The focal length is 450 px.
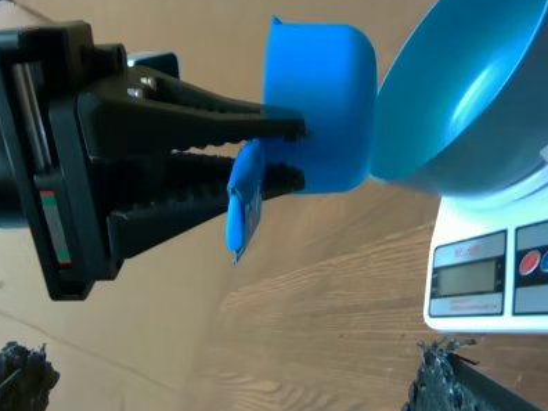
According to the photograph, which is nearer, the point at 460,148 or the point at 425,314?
the point at 460,148

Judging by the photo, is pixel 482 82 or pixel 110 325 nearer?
pixel 482 82

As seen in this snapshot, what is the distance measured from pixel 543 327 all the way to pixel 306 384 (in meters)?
0.286

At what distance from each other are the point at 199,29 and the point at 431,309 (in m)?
0.670

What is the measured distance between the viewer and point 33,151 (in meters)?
0.143

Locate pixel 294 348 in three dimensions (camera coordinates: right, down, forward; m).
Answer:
(0.023, 0.175, 0.555)

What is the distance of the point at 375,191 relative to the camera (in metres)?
0.543

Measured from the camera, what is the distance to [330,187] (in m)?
0.201

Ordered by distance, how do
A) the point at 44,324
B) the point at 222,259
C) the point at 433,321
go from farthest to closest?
the point at 222,259 → the point at 44,324 → the point at 433,321

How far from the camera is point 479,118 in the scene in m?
0.233

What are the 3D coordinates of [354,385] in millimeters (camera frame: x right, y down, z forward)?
(71, 161, 408)

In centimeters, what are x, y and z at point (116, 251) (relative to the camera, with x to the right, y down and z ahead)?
(-5.7, 1.6, 15.7)

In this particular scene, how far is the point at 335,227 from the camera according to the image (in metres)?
0.608

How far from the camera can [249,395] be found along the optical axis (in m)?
0.614

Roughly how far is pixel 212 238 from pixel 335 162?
0.855 metres

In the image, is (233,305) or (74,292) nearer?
(74,292)

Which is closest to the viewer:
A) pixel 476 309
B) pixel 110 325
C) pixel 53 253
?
pixel 53 253

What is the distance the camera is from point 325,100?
0.599 feet

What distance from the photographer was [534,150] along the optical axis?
25.3 centimetres

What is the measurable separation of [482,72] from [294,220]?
0.454 meters

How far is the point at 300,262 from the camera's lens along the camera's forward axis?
662 mm

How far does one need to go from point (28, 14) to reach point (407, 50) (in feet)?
2.895

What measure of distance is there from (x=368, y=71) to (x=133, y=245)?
0.120 metres
